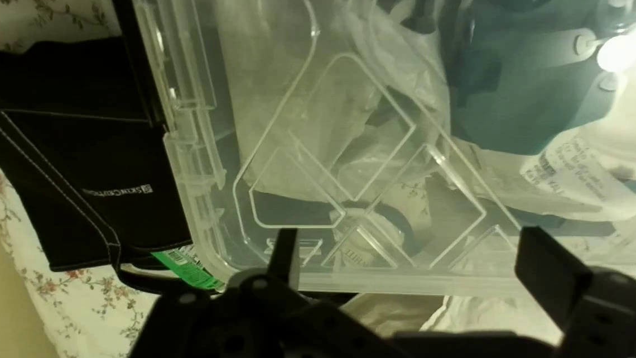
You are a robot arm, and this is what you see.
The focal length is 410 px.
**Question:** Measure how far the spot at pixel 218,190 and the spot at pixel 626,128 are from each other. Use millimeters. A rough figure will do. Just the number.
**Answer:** 321

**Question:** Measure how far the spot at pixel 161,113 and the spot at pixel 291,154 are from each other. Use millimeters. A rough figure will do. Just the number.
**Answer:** 99

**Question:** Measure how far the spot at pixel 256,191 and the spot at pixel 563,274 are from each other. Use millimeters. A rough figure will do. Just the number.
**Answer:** 265

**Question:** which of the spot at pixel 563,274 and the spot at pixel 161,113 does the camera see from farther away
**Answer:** spot at pixel 161,113

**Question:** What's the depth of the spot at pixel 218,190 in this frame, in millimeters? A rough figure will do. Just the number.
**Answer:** 338

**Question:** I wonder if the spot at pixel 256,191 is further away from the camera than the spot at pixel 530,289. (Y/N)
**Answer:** Y

